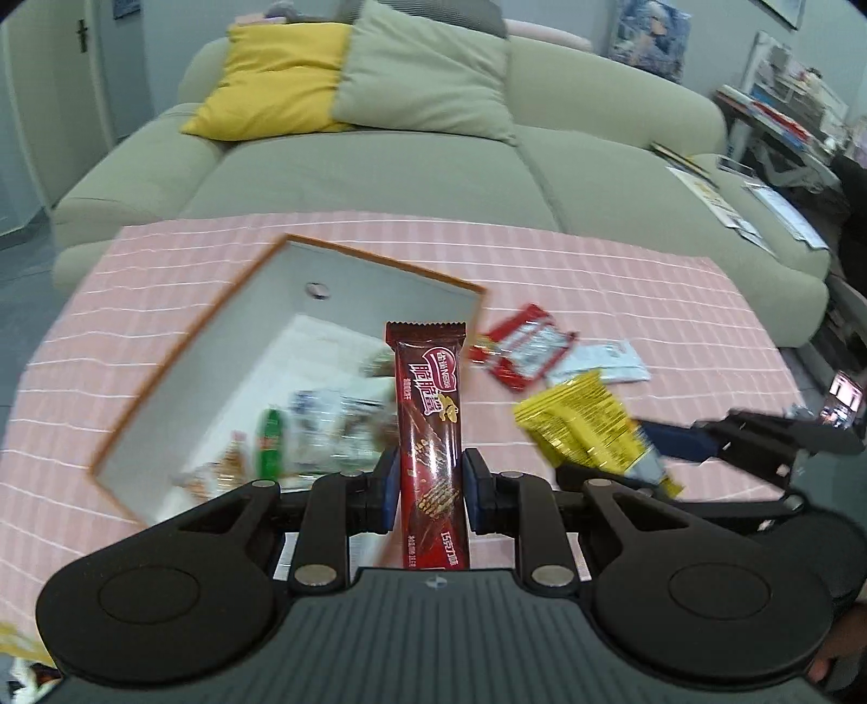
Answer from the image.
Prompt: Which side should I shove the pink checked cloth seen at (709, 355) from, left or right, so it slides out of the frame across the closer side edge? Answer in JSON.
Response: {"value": "left"}

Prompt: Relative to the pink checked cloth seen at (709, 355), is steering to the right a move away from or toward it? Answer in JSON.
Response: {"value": "toward"}

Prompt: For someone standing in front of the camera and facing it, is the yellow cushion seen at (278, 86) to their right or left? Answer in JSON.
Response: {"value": "right"}

